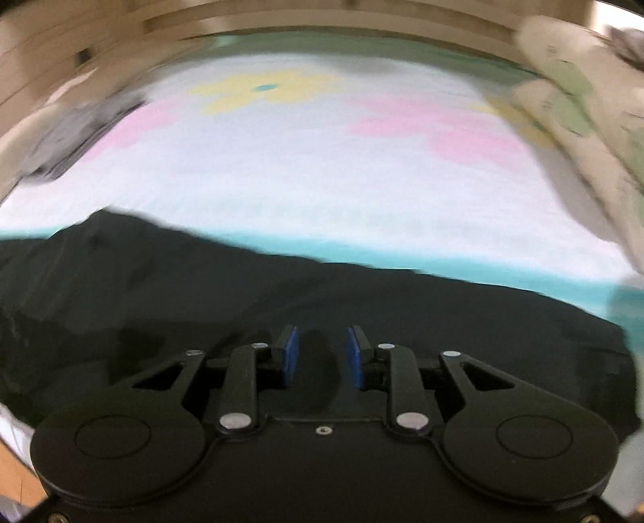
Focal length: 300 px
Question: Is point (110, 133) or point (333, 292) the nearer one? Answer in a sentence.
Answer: Point (333, 292) is the nearer one.

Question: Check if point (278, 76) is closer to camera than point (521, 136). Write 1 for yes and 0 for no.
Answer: 0

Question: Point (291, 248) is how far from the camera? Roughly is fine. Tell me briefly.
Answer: Approximately 11 inches.

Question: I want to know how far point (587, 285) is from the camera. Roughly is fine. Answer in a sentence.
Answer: Its depth is about 10 inches.

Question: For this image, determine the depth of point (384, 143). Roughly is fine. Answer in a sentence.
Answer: That's 15 inches.

